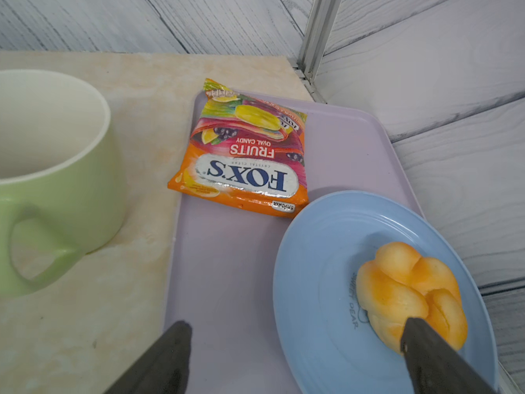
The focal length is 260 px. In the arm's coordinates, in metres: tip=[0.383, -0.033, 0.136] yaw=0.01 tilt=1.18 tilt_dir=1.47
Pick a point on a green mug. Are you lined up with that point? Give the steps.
Green mug: at (28, 106)
Where the gripper would land if lowered straight down: (254, 368)
Gap right in the picture ≈ -0.167 m
Gap up in the picture ≈ 0.114 m
Picture right, in the arm's axes = (cos(yaw), sin(yaw)) = (cos(0.01), sin(0.01)) = (1.000, 0.010)
Picture up, in the arm's axes = (-sin(yaw), cos(yaw)) = (-0.010, 1.000)
Move = gap right × picture right + gap up × picture up = -0.167 × (1.000, 0.010) + 0.114 × (-0.010, 1.000) = (-0.168, 0.112) m
Target = tip + move = (0.383, -0.033) + (-0.168, 0.112) = (0.215, 0.079) m
Distance to move = √((-0.168)² + 0.112²) = 0.202 m
Lined up (within 0.02 m)? 0.202 ≥ 0.02, so no
